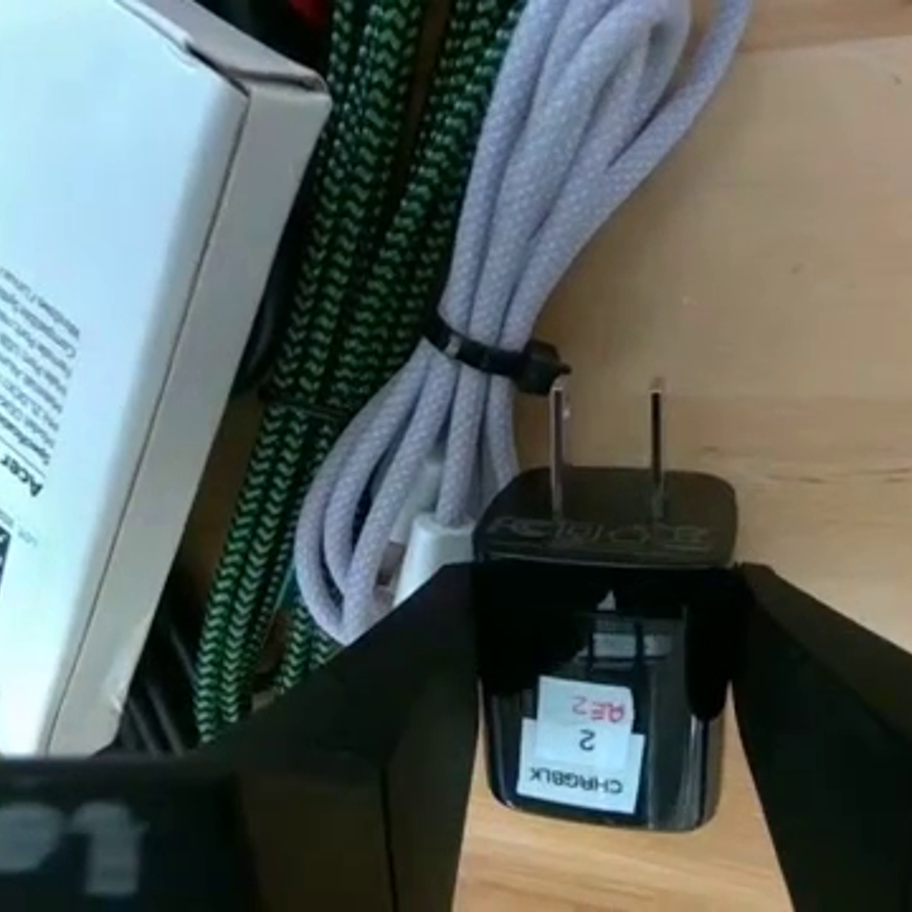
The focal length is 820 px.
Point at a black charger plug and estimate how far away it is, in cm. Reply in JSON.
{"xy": [609, 591], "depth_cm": 9.3}
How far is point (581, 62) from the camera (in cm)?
8.5
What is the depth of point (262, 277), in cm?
9.4
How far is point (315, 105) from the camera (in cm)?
8.5
